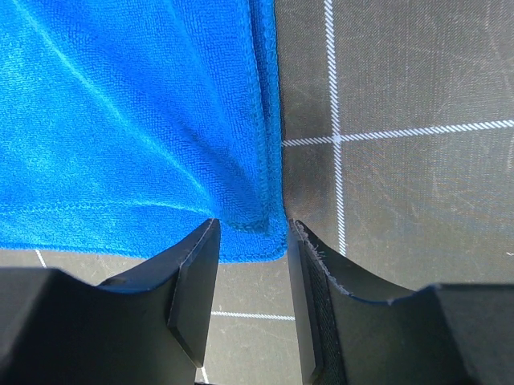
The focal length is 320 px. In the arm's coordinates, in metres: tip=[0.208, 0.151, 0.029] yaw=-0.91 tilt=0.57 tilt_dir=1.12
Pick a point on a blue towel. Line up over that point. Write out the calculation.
Blue towel: at (140, 118)
Where the gripper would land: (260, 217)
Offset right in the picture: about -0.063 m
Offset up in the picture: about 0.048 m
Picture right, in the arm's axes = (cos(yaw), sin(yaw)) = (cos(-0.91), sin(-0.91)) = (0.614, -0.790)
Picture up, in the arm's axes = (-sin(yaw), cos(yaw)) = (0.790, 0.614)
Move = offset right * picture right + offset up * picture up = -0.063 * (0.614, -0.790) + 0.048 * (0.790, 0.614) = (-0.001, 0.079) m
Goal = tip + move = (0.208, 0.151) + (-0.001, 0.079) = (0.207, 0.230) m
Length of the move = sqrt((-0.001)^2 + 0.079^2) = 0.079 m
Already lined up (within 0.02 m)? 0.079 >= 0.02, so no
